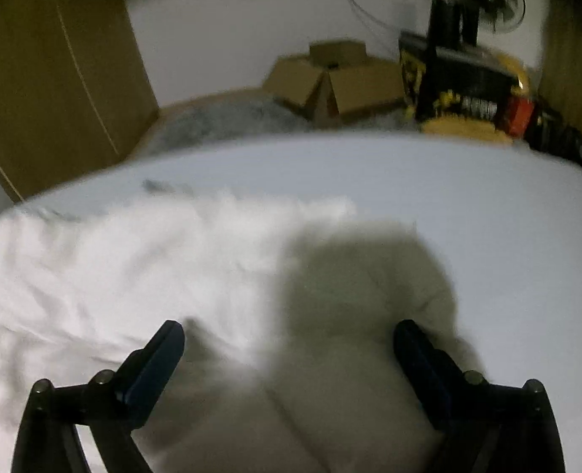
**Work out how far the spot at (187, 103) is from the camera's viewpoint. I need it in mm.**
1368 mm.

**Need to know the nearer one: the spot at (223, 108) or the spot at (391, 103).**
The spot at (391, 103).

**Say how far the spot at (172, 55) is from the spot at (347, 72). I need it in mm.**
1043 mm.

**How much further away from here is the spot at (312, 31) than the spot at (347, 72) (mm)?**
203 mm.

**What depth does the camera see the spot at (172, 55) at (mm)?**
1122 mm.

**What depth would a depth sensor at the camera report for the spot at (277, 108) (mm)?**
1148 mm.

